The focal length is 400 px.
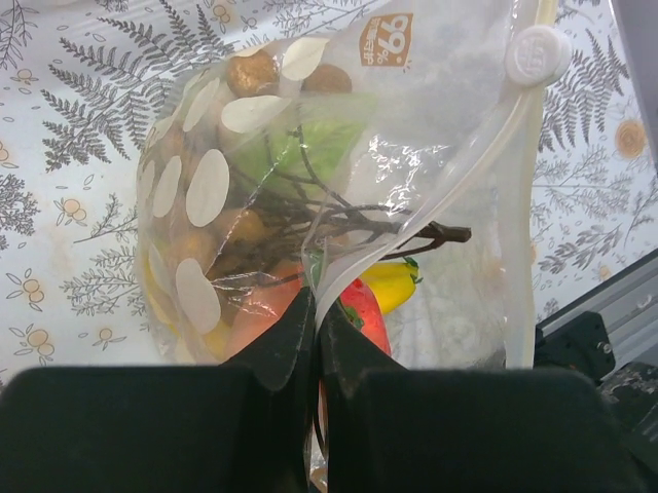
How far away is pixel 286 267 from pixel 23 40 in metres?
0.26

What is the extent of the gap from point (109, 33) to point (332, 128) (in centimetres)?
21.6

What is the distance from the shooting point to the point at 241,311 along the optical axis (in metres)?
0.16

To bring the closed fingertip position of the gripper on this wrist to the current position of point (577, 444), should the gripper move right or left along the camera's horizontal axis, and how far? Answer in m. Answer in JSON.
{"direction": "right", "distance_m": 0.020}

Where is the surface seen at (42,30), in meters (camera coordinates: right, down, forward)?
(-0.187, -0.148, 0.267)

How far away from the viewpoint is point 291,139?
6.53 inches

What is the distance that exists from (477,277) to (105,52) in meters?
0.35

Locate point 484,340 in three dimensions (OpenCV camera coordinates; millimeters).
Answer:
(155, 86, 381)

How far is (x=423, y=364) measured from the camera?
36.4 centimetres

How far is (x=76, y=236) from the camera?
281 mm

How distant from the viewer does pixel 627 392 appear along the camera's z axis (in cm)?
28.2

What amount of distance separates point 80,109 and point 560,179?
419 millimetres

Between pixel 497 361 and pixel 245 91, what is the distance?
34.1 centimetres

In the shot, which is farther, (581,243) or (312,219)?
(581,243)

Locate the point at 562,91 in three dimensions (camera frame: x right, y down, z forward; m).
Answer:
(0.235, -0.154, 0.386)

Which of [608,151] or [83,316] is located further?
[608,151]

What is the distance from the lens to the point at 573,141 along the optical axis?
394mm

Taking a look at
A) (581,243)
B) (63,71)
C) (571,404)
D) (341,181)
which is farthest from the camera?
(581,243)

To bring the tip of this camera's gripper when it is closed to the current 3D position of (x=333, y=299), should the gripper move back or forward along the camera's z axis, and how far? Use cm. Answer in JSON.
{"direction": "back", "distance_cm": 2.8}

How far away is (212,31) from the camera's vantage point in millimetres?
296

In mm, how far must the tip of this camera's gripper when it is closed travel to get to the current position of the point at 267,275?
24

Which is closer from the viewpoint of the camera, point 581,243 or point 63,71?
point 63,71

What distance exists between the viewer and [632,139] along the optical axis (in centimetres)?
41.4

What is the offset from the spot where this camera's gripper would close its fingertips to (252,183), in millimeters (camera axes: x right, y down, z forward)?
(-27, -46, 17)

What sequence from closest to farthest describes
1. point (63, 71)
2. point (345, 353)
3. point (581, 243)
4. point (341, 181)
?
1. point (345, 353)
2. point (341, 181)
3. point (63, 71)
4. point (581, 243)

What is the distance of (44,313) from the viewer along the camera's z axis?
0.914 ft
